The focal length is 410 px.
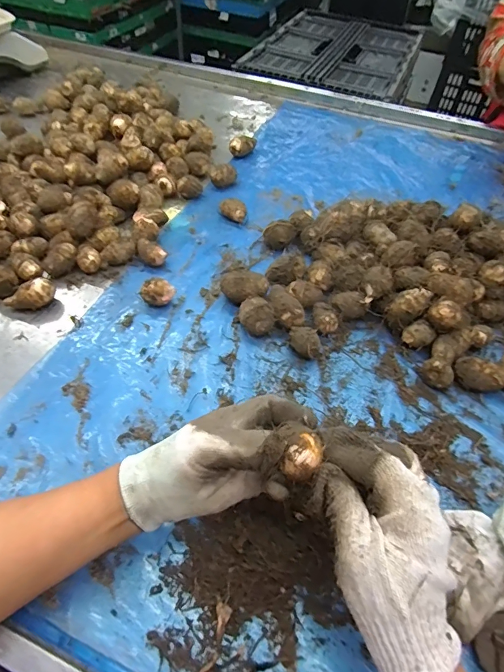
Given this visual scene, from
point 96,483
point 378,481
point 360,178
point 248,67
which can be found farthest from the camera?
point 248,67

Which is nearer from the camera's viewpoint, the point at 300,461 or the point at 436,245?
the point at 300,461

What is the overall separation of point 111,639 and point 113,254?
0.44 metres

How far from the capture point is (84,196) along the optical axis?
1.934ft

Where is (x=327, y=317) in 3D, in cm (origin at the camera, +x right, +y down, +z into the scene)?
(9.2, -2.3, 50.0)

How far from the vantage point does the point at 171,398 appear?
456mm

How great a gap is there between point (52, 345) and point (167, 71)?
0.86 meters

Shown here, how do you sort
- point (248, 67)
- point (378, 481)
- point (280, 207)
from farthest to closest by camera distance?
point (248, 67)
point (280, 207)
point (378, 481)

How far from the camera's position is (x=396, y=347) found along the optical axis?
1.678 feet

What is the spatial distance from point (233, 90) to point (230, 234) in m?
0.54

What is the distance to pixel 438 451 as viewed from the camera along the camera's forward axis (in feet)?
1.39

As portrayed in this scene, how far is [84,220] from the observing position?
56.6 cm

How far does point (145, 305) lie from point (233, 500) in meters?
0.30

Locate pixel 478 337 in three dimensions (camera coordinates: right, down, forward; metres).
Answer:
(0.275, 0.002, 0.496)

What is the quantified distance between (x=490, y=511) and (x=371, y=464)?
210 millimetres

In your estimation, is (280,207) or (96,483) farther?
(280,207)

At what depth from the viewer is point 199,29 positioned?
1.87 metres

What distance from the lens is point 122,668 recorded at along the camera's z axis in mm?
305

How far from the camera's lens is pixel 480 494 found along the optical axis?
1.323 feet

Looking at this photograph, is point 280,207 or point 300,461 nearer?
point 300,461

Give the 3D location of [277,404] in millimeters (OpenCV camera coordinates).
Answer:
(21, 56, 335)

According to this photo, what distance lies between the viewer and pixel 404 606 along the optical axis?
0.777 ft

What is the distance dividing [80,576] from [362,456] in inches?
10.11
